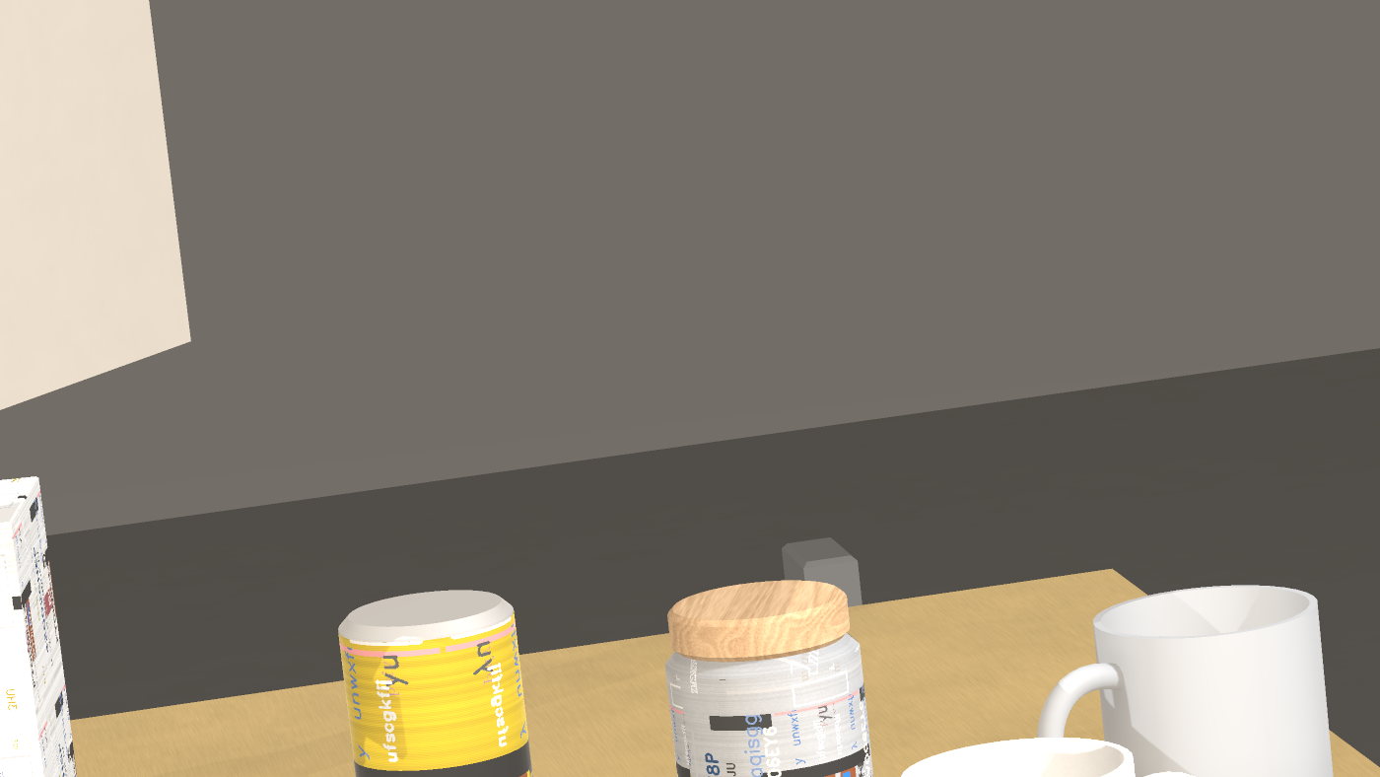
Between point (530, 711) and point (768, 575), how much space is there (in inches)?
132.30

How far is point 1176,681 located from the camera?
7.538 feet

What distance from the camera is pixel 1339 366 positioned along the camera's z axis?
6782mm

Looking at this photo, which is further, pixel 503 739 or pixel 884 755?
pixel 884 755

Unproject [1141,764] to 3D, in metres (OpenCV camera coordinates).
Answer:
(0.169, 0.141, 2.314)

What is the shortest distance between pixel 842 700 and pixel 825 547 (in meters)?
2.551

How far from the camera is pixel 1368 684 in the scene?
5.322m

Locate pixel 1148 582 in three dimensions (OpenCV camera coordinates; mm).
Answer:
(431, 182, 5814)

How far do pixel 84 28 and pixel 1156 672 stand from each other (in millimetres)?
5390

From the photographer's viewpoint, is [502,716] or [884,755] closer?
[502,716]

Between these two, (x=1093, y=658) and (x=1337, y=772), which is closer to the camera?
(x=1337, y=772)

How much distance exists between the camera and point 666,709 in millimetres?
2647

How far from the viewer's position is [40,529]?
7.709 feet

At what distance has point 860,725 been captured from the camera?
2179mm

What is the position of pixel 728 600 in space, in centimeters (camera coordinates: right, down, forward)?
(1.4, 7.5, 218.9)

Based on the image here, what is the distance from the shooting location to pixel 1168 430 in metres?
6.529

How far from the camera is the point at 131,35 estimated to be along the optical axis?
7670mm

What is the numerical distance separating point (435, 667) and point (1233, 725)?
11.70 inches

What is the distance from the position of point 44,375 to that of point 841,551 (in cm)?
295.4

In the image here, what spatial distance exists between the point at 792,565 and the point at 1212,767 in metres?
2.422

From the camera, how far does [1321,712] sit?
2323mm
